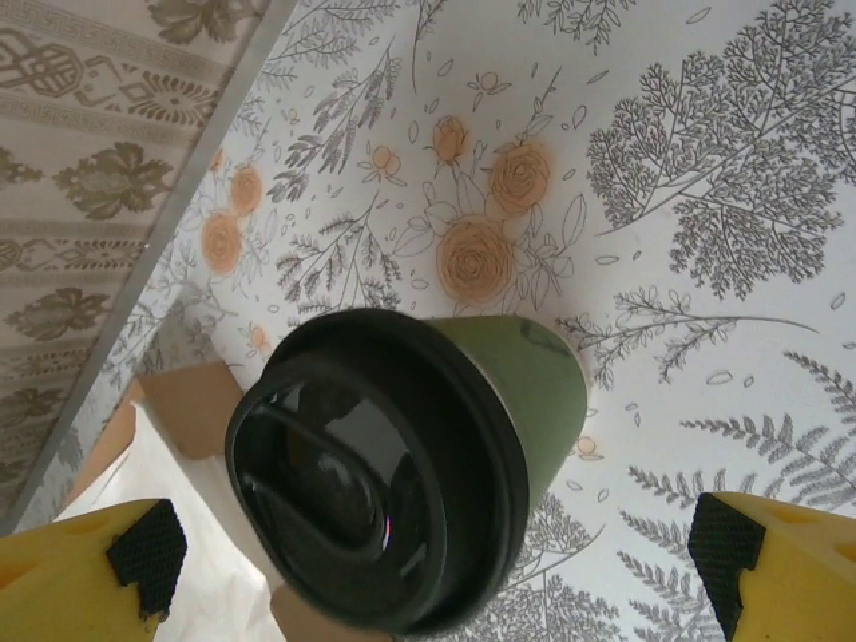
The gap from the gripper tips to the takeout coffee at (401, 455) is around 2.4 centimetres.
